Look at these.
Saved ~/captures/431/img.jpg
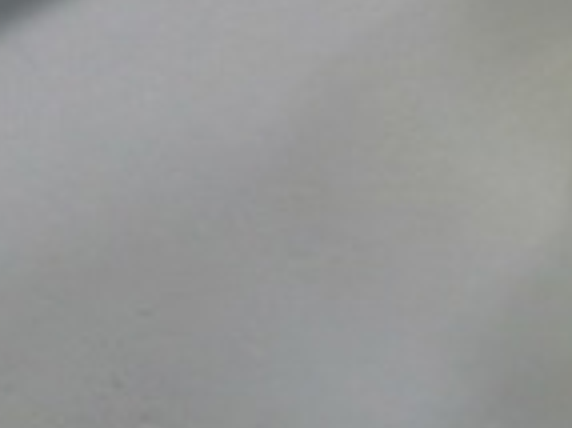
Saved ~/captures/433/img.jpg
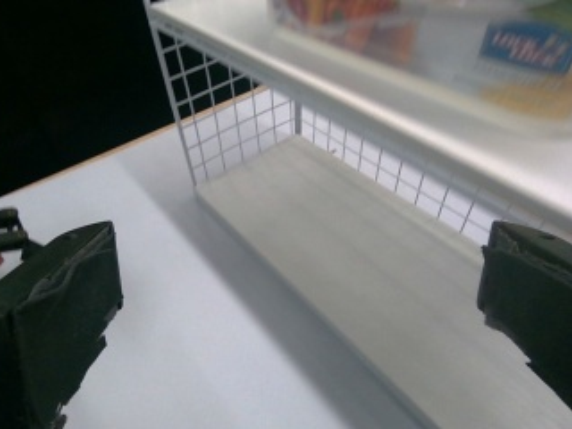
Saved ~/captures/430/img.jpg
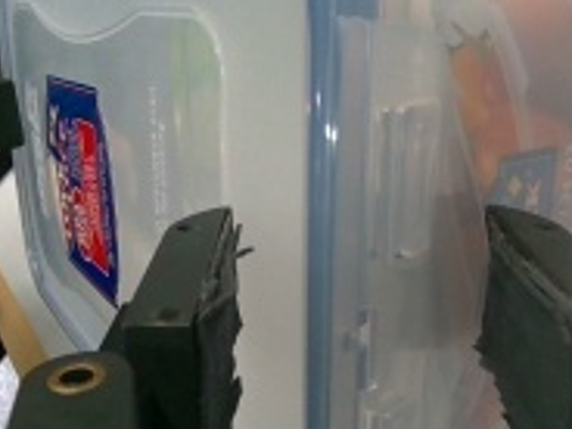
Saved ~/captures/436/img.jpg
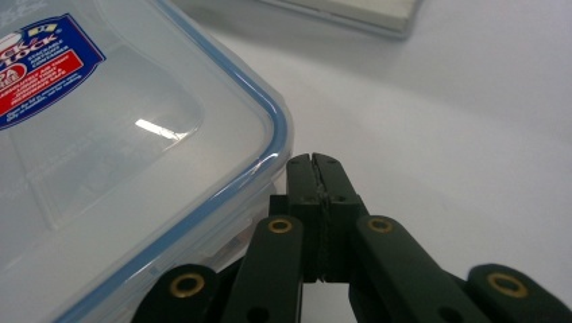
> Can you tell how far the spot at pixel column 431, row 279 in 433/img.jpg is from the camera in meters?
0.330
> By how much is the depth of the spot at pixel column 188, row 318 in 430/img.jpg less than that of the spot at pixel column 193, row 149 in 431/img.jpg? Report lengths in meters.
0.115
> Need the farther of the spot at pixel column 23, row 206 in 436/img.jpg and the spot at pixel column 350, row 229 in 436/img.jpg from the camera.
spot at pixel column 23, row 206 in 436/img.jpg
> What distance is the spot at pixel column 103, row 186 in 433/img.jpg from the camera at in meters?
0.456
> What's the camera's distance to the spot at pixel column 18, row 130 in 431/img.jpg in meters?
0.188
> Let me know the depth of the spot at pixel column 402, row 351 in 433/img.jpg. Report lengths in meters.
0.287
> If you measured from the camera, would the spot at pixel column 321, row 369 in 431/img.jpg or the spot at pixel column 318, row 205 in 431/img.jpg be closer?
spot at pixel column 321, row 369 in 431/img.jpg
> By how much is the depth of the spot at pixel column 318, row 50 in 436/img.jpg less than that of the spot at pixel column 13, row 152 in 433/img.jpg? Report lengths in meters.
0.916
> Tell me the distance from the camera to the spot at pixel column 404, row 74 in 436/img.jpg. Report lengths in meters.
0.183
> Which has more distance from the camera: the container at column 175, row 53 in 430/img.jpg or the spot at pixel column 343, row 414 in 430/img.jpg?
container at column 175, row 53 in 430/img.jpg
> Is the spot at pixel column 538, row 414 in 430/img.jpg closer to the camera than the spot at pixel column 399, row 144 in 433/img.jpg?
Yes
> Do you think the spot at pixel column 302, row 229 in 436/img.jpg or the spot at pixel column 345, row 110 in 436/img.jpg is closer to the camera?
spot at pixel column 302, row 229 in 436/img.jpg
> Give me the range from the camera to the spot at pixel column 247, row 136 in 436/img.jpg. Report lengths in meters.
0.172
